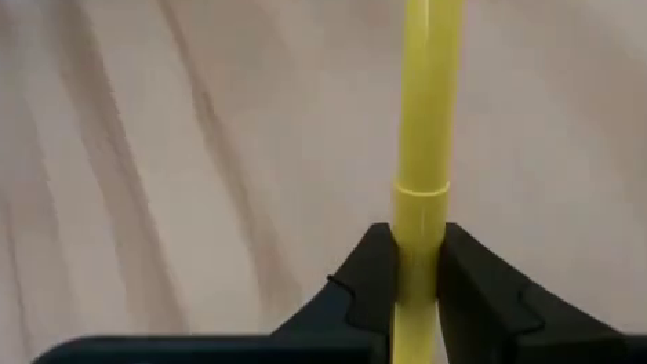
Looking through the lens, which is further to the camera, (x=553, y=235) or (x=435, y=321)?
(x=553, y=235)

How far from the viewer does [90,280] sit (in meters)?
0.225

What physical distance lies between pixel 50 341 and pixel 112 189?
0.074m

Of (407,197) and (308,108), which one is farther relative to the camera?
(308,108)

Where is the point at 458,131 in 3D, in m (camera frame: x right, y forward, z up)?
(0.063, 0.199, 0.023)

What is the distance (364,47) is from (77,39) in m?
0.176

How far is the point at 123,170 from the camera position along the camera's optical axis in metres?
0.240

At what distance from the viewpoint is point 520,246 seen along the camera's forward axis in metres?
0.177

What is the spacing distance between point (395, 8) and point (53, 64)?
20.3 centimetres

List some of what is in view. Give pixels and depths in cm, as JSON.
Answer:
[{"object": "yellow pen", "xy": [426, 68], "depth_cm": 7.9}]

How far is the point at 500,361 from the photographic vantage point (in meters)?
0.062

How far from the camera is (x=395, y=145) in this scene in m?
0.205

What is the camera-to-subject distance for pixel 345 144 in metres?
0.212

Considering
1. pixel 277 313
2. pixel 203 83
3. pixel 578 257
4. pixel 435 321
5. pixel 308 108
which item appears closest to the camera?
pixel 435 321

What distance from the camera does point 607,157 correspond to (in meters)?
0.178

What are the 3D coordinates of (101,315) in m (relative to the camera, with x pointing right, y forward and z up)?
(-0.101, 0.218, -0.061)

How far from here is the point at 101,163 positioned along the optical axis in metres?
0.244

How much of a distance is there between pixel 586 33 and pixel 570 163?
0.067 metres
